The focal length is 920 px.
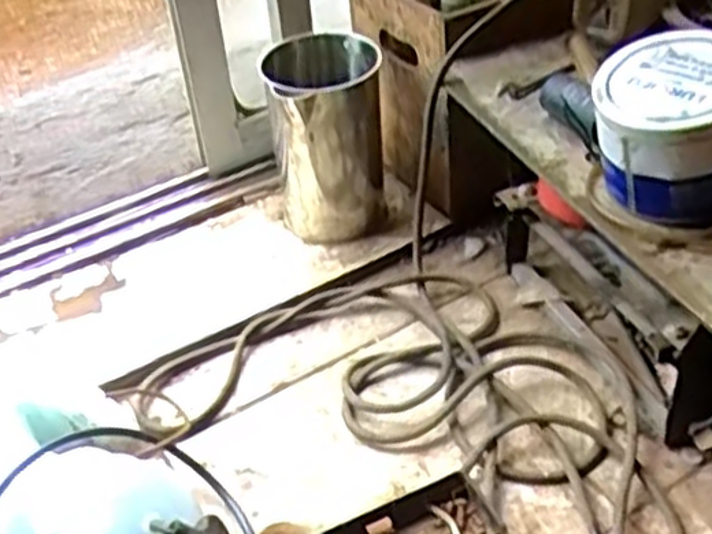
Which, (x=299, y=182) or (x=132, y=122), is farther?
(x=132, y=122)

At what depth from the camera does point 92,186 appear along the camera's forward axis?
116.8cm

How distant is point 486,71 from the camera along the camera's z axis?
954 millimetres

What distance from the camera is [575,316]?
0.954 m

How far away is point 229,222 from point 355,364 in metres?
0.285

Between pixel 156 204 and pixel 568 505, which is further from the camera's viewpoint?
pixel 156 204

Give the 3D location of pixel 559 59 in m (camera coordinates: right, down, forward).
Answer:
(0.209, -0.213, 0.945)

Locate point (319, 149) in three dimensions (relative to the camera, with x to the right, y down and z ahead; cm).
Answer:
(-4.0, -13.0, 101.5)

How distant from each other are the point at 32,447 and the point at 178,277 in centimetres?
33.0

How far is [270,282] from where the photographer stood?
1017 millimetres

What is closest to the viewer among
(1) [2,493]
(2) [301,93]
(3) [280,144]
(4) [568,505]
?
(1) [2,493]

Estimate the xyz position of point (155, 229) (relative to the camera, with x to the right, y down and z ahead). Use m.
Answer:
(-0.242, -0.045, 1.105)

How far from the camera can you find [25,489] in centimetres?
73.1

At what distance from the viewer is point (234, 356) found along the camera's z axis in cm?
94.8

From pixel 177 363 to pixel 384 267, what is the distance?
0.832 feet

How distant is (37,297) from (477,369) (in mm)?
489

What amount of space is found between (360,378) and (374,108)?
29.9cm

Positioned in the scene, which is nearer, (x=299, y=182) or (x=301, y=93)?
(x=301, y=93)

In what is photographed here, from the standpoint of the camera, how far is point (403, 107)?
107.7cm

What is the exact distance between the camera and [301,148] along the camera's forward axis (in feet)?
3.303

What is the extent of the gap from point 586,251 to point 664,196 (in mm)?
142

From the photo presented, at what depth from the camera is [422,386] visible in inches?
35.28

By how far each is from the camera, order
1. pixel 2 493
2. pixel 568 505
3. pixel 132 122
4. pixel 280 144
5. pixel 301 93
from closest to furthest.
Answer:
pixel 2 493 < pixel 568 505 < pixel 301 93 < pixel 280 144 < pixel 132 122
